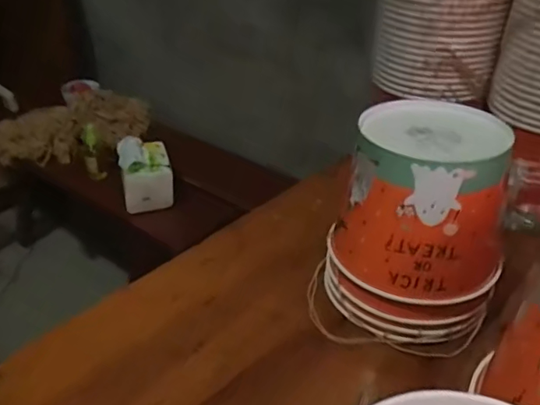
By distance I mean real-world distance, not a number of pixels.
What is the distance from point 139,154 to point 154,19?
58.0 cm

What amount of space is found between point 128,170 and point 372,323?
0.620 m

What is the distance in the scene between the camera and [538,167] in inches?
23.89

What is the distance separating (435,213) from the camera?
441 mm

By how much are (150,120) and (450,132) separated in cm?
98.8

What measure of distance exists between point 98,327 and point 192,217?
0.623 m

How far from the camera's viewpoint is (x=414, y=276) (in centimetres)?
47.2

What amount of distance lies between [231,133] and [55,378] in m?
1.218

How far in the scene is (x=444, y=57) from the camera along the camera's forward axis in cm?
62.4

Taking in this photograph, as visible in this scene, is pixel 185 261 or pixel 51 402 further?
pixel 185 261

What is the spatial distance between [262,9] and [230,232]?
3.365ft

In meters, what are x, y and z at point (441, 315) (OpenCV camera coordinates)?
(0.159, 0.105, 0.502)

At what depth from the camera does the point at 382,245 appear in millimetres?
472

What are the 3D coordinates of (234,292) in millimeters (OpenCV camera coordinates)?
(-37, 95, 562)

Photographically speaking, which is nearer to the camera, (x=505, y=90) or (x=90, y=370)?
(x=90, y=370)

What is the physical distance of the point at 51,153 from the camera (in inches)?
49.80

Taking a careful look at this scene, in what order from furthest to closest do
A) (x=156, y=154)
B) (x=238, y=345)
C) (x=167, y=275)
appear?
1. (x=156, y=154)
2. (x=167, y=275)
3. (x=238, y=345)

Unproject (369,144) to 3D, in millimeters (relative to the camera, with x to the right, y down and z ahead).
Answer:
(84, -49, 451)

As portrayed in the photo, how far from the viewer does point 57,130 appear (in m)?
1.303

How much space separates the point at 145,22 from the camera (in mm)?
1407

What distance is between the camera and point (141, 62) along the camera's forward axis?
1417mm

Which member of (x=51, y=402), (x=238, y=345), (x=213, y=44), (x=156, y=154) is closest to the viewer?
(x=51, y=402)
